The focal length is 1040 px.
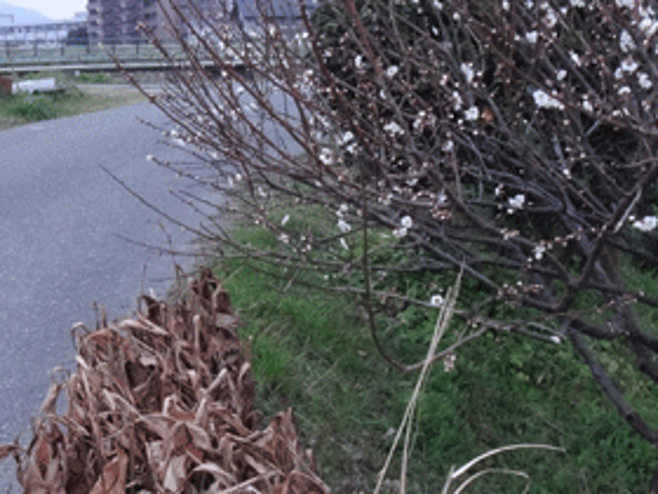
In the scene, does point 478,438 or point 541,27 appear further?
point 478,438

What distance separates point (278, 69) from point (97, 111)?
1306cm

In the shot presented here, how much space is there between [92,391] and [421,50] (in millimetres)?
2831

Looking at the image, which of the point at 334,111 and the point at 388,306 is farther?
the point at 388,306

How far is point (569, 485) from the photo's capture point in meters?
5.49

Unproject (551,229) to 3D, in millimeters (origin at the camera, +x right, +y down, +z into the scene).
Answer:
(1264, -94, 6163)

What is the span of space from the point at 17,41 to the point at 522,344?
118 feet

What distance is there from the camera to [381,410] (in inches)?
218

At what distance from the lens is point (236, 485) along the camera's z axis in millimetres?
2872

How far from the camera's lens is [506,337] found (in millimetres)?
6238

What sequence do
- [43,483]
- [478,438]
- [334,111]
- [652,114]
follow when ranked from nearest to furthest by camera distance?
[43,483]
[652,114]
[334,111]
[478,438]

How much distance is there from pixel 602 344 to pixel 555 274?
269 centimetres

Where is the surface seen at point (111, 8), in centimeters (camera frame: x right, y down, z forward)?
(-567, -620, 2698)

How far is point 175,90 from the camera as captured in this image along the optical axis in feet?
17.0

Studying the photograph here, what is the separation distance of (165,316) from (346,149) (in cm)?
126

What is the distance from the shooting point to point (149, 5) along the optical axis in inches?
349

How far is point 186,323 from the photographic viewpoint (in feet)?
14.1

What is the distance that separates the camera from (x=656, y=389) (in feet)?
21.8

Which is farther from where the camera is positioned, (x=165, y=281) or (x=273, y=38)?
(x=165, y=281)

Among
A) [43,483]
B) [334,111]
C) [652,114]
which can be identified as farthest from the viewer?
[334,111]

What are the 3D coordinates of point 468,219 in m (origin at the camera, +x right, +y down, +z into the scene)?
(0.58, -0.11, 4.44)

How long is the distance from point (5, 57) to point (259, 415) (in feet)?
105

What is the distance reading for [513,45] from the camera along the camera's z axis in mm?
4232
